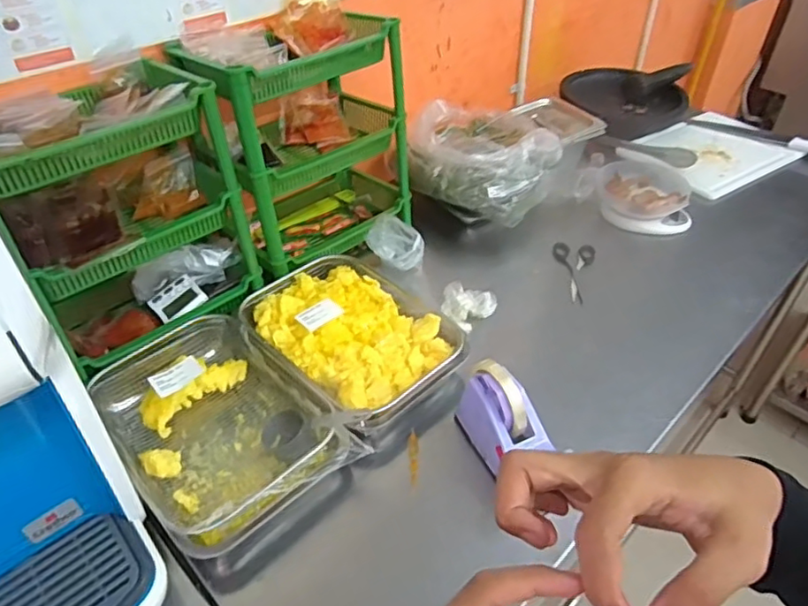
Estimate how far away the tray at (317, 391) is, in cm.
81.5
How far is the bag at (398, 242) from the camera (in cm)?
97.1
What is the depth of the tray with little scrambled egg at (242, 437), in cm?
70.8
